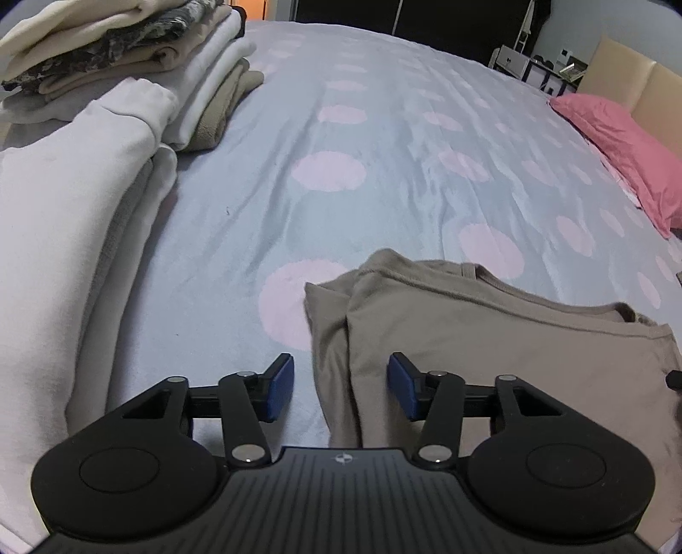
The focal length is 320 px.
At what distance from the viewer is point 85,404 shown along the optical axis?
113 mm

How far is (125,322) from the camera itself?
0.17m

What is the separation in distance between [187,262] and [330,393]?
0.439 feet

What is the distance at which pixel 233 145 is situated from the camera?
304 mm

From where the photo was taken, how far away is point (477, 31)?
5.445 ft

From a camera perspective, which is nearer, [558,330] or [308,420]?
[308,420]

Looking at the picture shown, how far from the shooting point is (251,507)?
4.3 centimetres

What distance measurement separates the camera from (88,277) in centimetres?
11.3

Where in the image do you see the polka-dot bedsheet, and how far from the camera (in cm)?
(384, 141), 36.4 cm

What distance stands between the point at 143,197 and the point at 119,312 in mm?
85

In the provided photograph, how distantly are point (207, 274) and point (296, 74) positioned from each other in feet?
1.58

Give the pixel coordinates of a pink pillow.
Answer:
(618,145)

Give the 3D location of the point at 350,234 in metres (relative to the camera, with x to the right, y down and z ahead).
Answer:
(0.005, -0.039, 0.251)

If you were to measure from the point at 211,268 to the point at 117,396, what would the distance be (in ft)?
0.35

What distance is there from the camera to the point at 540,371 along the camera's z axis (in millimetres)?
199

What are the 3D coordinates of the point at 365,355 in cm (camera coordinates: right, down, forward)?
(1.2, 4.0, 17.3)

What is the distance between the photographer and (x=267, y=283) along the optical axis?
20.9 centimetres

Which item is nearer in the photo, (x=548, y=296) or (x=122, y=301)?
(x=122, y=301)

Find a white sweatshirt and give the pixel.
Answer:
[64,213]

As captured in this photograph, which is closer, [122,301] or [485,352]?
[122,301]
